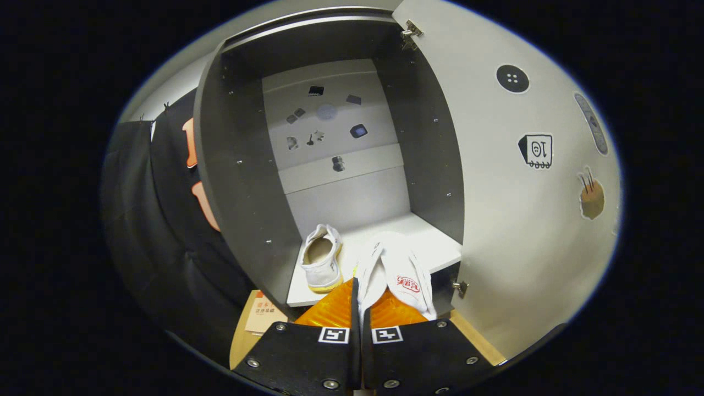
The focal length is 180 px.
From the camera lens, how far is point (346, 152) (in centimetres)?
48.7

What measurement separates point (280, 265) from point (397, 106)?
1.678 feet

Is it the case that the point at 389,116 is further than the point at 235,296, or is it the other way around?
the point at 235,296

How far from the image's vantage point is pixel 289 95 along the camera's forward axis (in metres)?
0.416

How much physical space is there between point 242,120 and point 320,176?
0.909 feet

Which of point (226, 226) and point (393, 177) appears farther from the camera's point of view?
point (393, 177)

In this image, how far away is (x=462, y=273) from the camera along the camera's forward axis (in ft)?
1.001

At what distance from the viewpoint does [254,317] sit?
400mm

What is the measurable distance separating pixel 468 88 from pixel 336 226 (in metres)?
0.512

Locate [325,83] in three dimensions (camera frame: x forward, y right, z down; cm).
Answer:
(42.1, -9.6, -42.2)

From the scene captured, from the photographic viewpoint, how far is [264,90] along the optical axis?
1.288 feet

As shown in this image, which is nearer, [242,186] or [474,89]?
[474,89]

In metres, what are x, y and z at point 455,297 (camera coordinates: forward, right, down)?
(0.335, 0.240, 0.257)

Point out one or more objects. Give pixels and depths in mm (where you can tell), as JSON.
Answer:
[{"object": "door", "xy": [517, 220]}, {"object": "cabinet", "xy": [236, 165], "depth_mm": 235}]

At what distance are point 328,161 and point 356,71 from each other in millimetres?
363

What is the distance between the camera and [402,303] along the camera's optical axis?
97 millimetres

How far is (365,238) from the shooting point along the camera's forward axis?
1.520 feet

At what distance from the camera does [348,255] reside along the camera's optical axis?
39.9 cm
